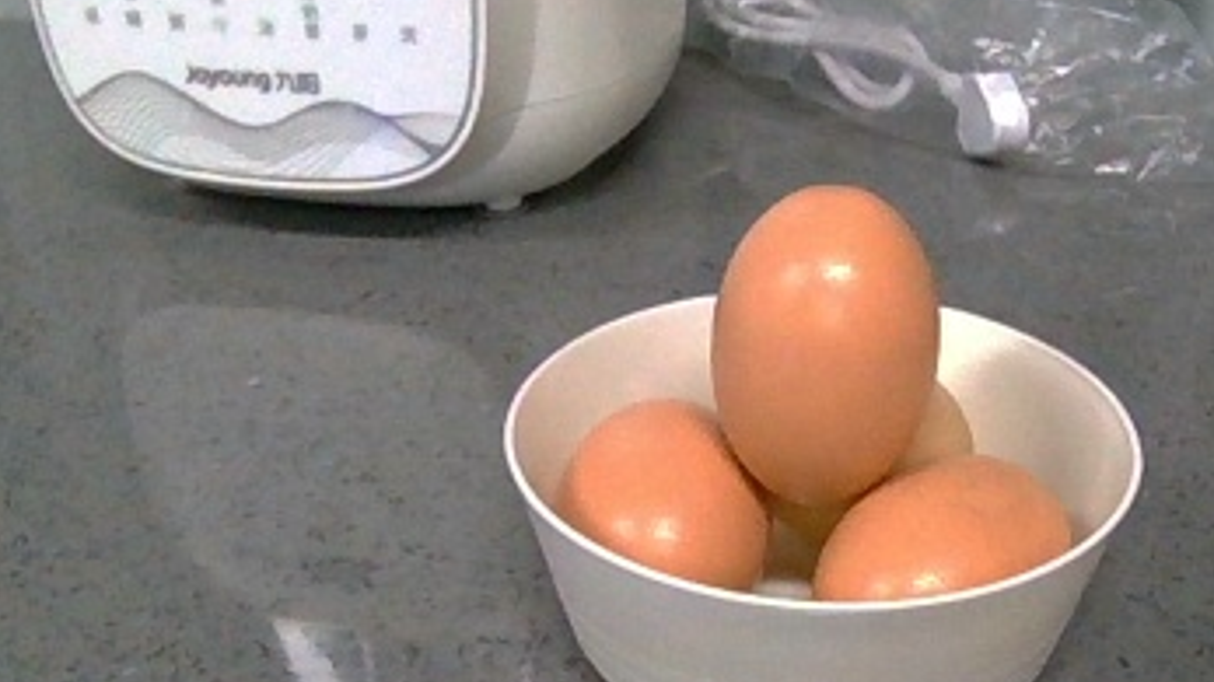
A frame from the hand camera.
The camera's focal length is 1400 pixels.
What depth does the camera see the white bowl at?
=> Around 231 millimeters.
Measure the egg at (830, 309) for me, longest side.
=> I'd guess 59 millimeters.
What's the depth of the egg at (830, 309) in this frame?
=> I'd estimate 246 millimeters.
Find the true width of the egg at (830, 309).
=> I'd estimate 41 millimeters.
